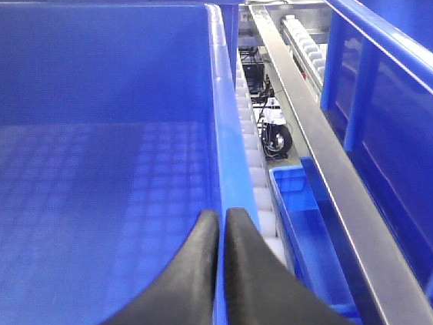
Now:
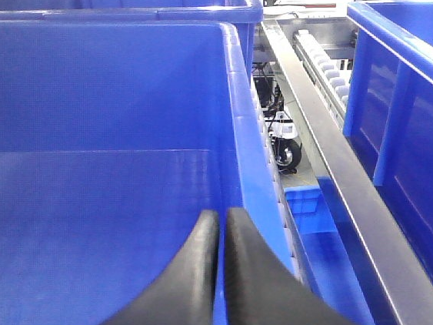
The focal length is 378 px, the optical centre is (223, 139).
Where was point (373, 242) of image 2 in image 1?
[338, 194]
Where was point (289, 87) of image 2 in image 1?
[275, 69]
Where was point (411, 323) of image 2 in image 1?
[364, 253]
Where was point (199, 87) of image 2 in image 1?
[188, 63]
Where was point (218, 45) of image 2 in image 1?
[204, 24]
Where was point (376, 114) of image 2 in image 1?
[348, 87]
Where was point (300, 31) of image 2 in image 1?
[287, 17]
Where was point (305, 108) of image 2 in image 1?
[287, 86]
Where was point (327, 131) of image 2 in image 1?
[306, 105]
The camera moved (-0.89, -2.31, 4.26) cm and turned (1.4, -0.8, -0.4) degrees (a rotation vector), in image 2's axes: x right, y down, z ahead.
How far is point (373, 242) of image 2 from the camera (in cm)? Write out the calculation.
Match in image 1: (338, 194)
Lens distortion: small
Corrected for the turn = (338, 194) rotated by (-1.4, 0.8, 0.4) degrees = (344, 205)
Parallax in y = 205 - 242 = -37 px
Pixels from centre = 205 - 139 = 66 px
Depth = (focal length × move down - pixels from centre × move ahead) / parallax = (378 × (-2.31) - 66 × 4.26) / (-37) = (-873.18 - 281.16) / (-37) = -1154.34 / (-37) = 31.2 cm
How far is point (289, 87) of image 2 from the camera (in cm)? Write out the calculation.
Match in image 1: (275, 69)
Lens distortion: small
Corrected for the turn = (275, 69) rotated by (-1.4, 0.8, 0.4) degrees = (281, 79)
Parallax in x = 281 - 289 = -8 px, too small to triangulate
Depth ≈ 58.2 cm
